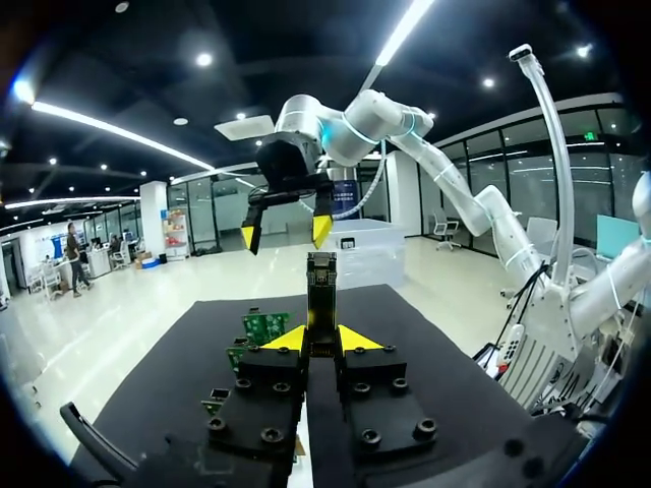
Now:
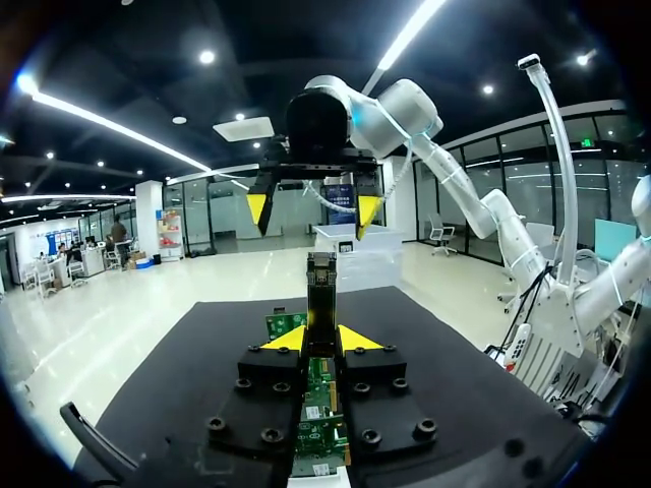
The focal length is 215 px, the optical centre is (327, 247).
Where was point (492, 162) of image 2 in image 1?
[495, 155]
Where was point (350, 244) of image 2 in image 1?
[352, 240]
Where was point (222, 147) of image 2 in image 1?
[224, 146]
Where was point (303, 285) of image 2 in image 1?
[305, 283]
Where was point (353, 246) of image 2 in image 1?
[355, 242]
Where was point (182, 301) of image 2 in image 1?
[188, 299]
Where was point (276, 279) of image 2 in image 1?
[280, 275]
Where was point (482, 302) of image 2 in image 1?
[485, 297]
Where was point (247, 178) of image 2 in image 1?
[251, 175]
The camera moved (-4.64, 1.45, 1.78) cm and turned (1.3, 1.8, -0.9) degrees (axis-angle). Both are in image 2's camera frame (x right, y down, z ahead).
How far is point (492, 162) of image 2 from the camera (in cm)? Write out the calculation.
Same point in image 1: (495, 155)
Lens distortion: too large to triangulate
Estimated depth ≈ 287.5 cm
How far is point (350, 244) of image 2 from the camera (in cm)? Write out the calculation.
Same point in image 1: (352, 240)
Lens distortion: small
With the camera's turn undone = (352, 240) rotated by (-1.3, -1.8, 0.9) degrees = (345, 245)
Parallax in x = 345 − 350 = -5 px, too small to triangulate
Estimated depth ≈ 230.7 cm
